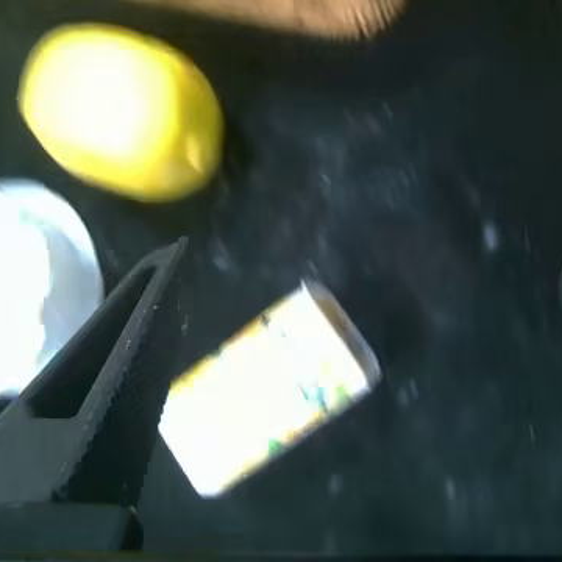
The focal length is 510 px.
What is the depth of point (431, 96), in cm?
21.5
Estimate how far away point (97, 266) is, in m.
0.245
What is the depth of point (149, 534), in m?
0.238
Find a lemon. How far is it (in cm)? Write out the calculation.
Position in the image: (116, 96)
Opposite edges: (97, 184), (148, 38)
Size in the image = √((148 − 97)² + (184 − 38)²) = 155 px
True size ≈ 6.1 cm
Distance = focal length × true size / size in the image = 510 × 6.1 / 155 = 20.1 cm
